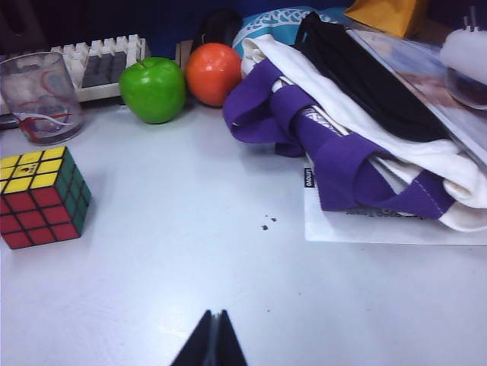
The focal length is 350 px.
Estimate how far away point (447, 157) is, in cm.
25.7
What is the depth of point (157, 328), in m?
0.227
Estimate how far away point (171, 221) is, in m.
0.305
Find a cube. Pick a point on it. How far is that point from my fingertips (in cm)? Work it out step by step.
Where the fingertips would meet: pixel (215, 316), depth: about 9.6 cm
Cube: pixel (44, 191), depth: about 26.4 cm
Ahead = object depth - fingertip depth = 26.4 - 9.6 = 16.8 cm
Right of the fingertips: about -14.5 cm
Down from the fingertips: about -3.0 cm
Straight-line distance = sqrt(ahead^2 + right^2 + down^2) = sqrt(16.8^2 + (-14.5)^2 + (-3.0)^2) = 22.4 cm
